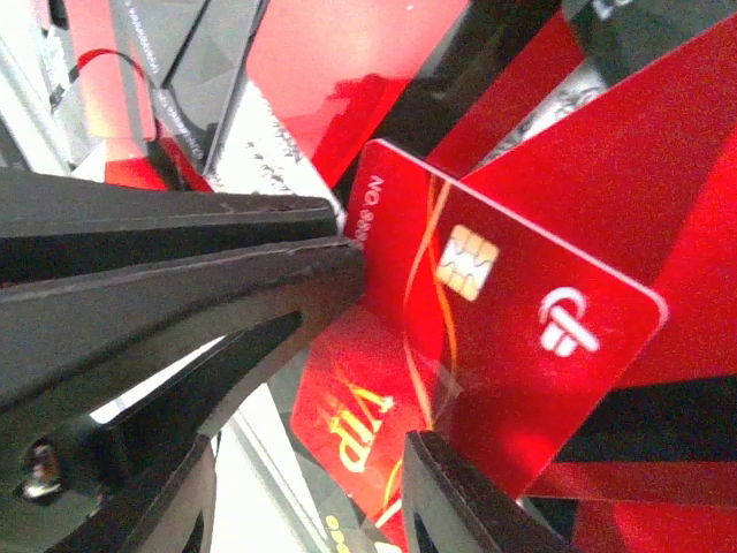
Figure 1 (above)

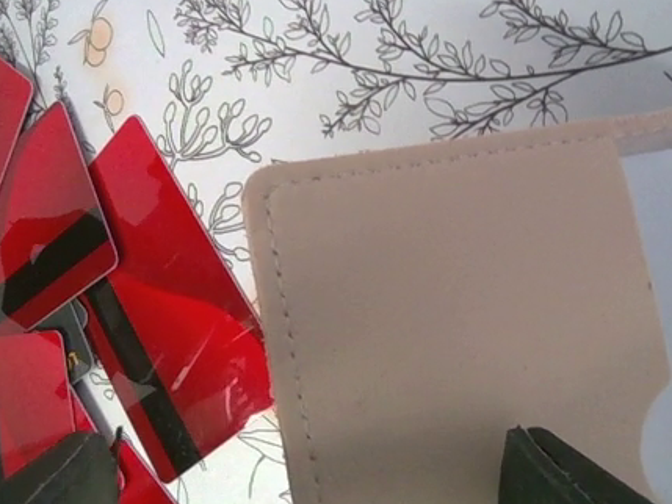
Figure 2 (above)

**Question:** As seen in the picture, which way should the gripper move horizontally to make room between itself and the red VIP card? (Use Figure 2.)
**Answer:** right

